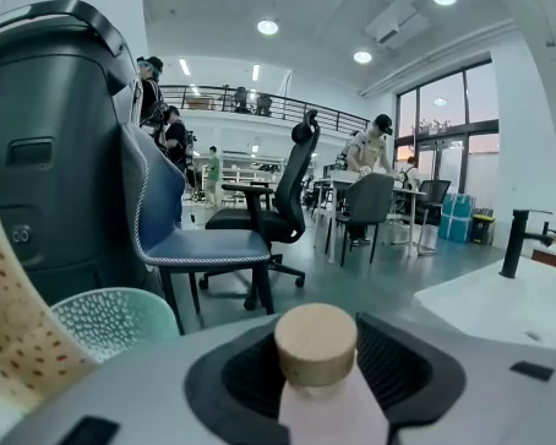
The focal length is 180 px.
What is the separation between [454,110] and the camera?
2710 millimetres

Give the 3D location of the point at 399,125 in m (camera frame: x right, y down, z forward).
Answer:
(3.555, -3.041, 4.459)

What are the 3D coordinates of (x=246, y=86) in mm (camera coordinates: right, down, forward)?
(-1059, -3878, 4769)

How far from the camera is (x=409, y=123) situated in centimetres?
407.5

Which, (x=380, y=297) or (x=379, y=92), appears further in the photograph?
(x=379, y=92)

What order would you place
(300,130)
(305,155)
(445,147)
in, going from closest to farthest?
(305,155) → (300,130) → (445,147)

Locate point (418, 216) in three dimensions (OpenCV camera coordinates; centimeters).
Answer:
(154.6, -7.7, 168.2)

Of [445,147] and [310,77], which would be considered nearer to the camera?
[445,147]

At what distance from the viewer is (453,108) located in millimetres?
2725

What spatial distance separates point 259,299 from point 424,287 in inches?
45.22

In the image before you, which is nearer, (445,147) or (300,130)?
(300,130)

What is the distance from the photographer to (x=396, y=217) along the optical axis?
5.738 feet

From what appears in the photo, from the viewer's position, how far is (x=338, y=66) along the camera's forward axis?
430.9 cm

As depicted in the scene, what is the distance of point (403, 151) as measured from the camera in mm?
4388

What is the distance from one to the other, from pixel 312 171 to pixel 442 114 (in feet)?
13.034

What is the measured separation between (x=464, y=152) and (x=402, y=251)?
3.353 metres

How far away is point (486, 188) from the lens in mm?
2216

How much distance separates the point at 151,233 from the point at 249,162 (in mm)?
5080

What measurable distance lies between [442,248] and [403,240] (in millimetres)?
620

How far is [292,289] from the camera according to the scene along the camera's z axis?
1114 millimetres

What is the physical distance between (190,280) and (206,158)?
4.737m

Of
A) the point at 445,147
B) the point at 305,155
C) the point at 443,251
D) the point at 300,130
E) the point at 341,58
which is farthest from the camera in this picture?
the point at 341,58

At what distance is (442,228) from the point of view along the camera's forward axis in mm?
2470
